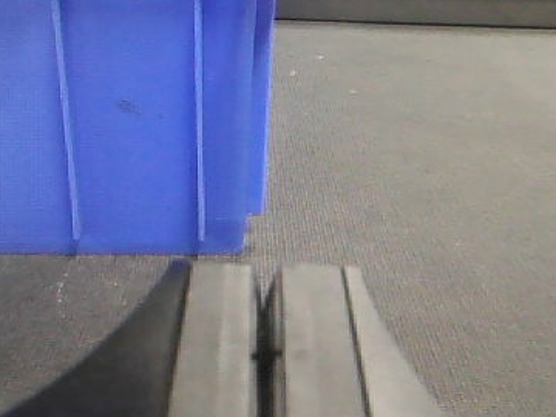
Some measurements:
[request] Is the belt at pixel (513, 170) less than 100 cm from the camera? Yes or no?
[reply] Yes.
[request] Is point (410, 179) less than 30 cm from the camera? Yes or no?
[reply] No.
[request] Is point (457, 190) less than 30 cm from the camera? Yes or no?
[reply] No.
[request] Is point (260, 56) less than 60 cm from the camera? Yes or no?
[reply] Yes.
